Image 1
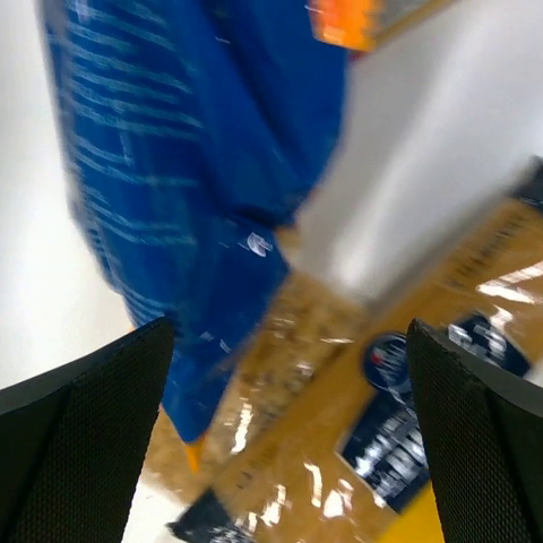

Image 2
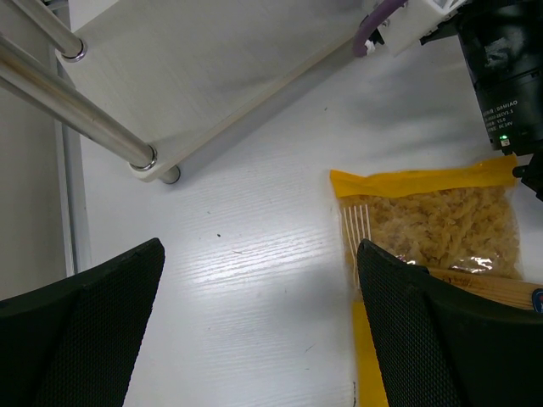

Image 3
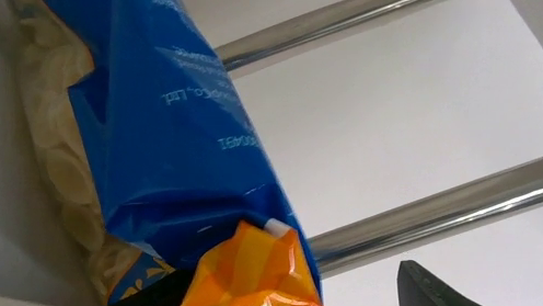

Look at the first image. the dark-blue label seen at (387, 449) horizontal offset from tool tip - right: 2 inches
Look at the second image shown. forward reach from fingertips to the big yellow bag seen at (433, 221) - 4 inches
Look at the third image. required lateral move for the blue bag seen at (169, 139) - left
